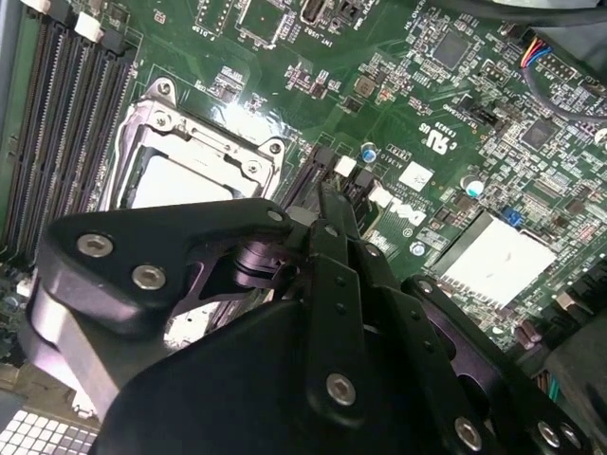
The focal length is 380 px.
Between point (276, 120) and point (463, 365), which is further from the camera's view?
point (276, 120)

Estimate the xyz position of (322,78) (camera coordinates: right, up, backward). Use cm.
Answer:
(0.9, 6.4, -16.3)

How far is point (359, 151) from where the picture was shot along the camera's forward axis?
0.178 metres

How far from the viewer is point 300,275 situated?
107 millimetres

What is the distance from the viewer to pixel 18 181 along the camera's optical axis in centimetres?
19.0

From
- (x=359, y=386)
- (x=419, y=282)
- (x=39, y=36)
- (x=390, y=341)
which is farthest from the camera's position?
(x=39, y=36)

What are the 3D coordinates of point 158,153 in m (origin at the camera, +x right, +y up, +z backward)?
(-0.068, 0.034, -0.177)

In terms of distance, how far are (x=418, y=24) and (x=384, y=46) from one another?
16mm

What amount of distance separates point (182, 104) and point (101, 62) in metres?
0.036

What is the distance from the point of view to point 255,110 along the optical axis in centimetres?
17.0

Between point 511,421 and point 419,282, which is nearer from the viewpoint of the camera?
point 511,421

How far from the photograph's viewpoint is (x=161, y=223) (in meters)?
0.089

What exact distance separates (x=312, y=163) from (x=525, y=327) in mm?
165

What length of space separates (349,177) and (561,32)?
103 millimetres

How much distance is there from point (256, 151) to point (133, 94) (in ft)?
0.197

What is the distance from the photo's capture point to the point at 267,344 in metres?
0.075

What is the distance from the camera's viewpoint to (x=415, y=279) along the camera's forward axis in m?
0.126

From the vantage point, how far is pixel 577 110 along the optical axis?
0.544ft

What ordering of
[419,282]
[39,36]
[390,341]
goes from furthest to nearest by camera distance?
[39,36]
[419,282]
[390,341]

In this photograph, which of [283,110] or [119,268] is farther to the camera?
[283,110]

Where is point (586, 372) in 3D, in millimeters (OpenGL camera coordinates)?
(142, -73, -185)

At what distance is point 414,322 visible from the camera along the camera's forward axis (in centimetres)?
9.4

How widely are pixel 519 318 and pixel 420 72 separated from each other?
0.527 ft
